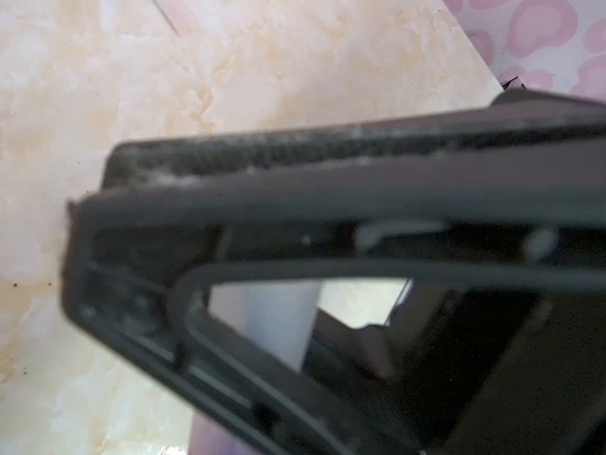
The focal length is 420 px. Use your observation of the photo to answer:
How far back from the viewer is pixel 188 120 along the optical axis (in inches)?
10.86

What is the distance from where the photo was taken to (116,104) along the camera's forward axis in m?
0.243

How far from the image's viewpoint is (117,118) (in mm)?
241

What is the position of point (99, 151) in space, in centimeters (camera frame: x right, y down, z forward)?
(-11.9, -4.2, 22.7)

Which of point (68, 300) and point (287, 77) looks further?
point (287, 77)

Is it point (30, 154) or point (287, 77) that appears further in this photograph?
point (287, 77)

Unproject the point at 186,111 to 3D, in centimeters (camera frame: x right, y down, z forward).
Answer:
(-8.1, -7.4, 27.6)

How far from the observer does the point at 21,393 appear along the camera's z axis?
16.6 cm

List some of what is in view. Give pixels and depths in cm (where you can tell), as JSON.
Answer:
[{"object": "clear pen cap", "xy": [264, 314]}, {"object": "single loose cap", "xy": [173, 7], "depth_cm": 29.8}]

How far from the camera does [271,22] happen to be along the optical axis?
36.3cm

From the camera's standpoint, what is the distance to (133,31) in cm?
26.8

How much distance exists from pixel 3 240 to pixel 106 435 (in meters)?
0.103

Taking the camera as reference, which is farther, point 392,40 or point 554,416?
point 392,40

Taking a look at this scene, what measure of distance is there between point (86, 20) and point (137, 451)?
242 mm

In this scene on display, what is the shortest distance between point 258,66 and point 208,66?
0.048 metres

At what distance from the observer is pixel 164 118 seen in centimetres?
26.3

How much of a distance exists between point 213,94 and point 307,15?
0.501 feet

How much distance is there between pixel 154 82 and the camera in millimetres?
267
